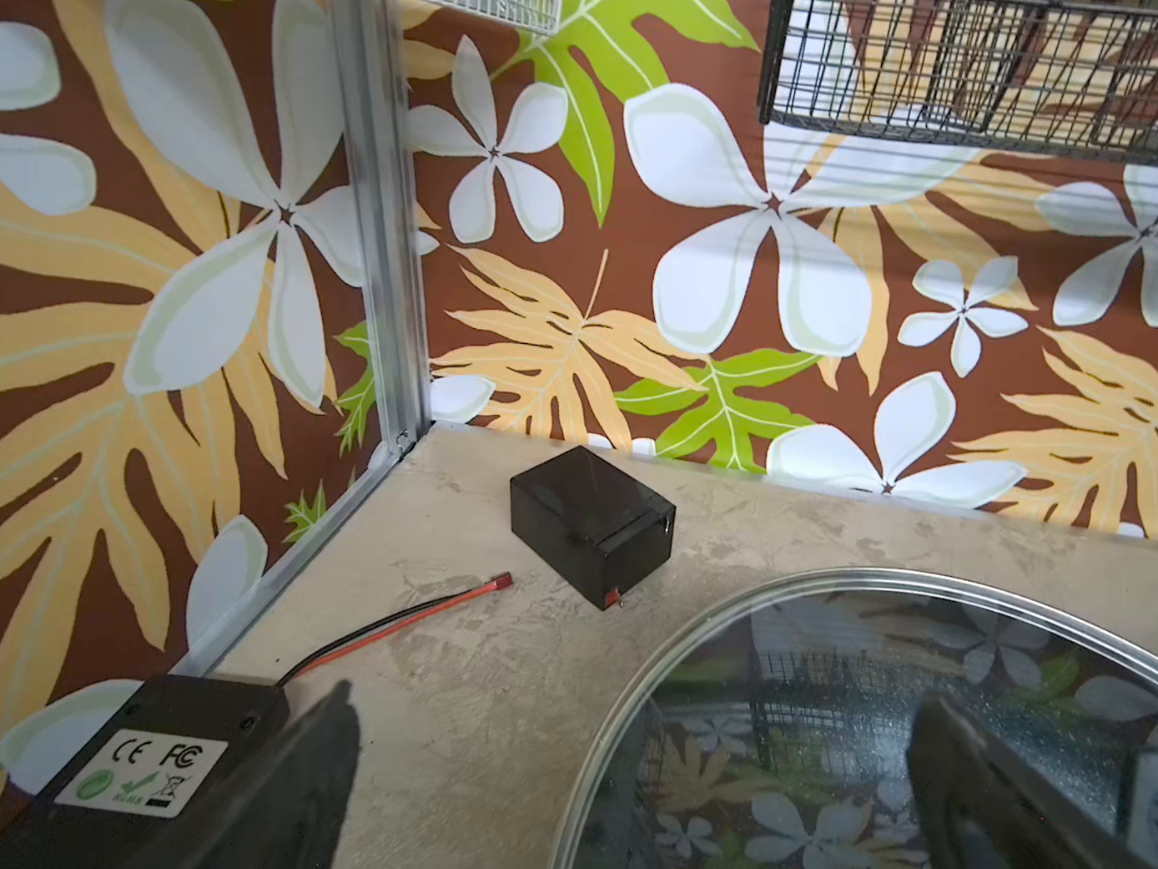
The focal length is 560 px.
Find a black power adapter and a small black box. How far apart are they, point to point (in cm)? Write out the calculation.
Black power adapter: at (103, 791), depth ≈ 22.8 cm
Small black box: at (590, 525), depth ≈ 36.4 cm
Gap across the image ≈ 20.1 cm
Depth gap = 36.4 − 22.8 = 13.6 cm
Total distance = √(gap across the image² + depth gap²) = √(20.1² + 13.6²) = 24.3 cm
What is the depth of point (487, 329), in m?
0.533
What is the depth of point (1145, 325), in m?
0.446
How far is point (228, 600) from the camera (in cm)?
38.7
